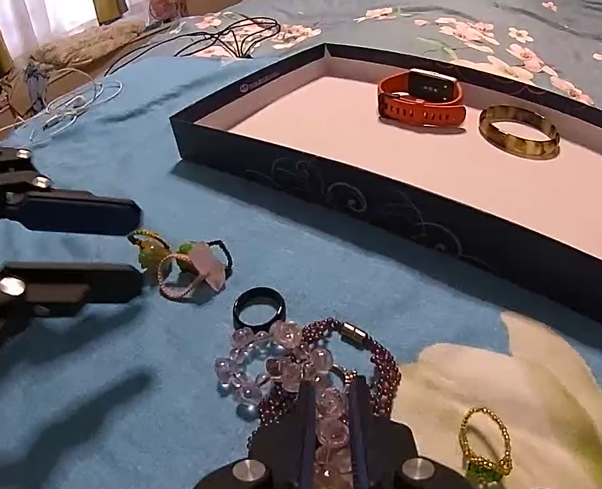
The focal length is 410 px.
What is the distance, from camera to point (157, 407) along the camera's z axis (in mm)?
140

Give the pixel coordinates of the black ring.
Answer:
(260, 308)

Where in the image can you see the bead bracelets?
[300,364]

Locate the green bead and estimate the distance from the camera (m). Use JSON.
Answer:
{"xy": [148, 252], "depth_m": 0.185}

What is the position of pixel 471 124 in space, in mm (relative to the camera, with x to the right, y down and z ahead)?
(123, -91, 274)

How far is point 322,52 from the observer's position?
35.9 centimetres

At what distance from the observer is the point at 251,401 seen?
0.14m

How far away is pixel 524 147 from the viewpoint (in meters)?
0.24

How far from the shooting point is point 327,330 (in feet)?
0.52

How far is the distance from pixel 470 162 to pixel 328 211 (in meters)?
0.10

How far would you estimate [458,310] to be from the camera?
0.16 m

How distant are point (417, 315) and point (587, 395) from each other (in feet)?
0.26

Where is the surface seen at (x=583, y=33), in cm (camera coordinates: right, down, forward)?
(89.7, -73.7, 97.1)

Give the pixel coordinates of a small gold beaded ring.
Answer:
(484,447)

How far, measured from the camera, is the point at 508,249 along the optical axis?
15.6cm

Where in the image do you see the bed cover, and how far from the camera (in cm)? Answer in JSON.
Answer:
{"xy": [75, 397], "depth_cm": 14.5}

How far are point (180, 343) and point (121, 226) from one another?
0.185ft

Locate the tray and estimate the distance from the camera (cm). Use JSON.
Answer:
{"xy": [425, 225], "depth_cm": 17.9}

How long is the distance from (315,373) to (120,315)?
9.8 centimetres

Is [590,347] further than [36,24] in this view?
No

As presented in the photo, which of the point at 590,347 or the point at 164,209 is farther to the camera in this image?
the point at 164,209

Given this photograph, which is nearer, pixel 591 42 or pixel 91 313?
pixel 91 313

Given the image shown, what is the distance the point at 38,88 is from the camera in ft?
5.49
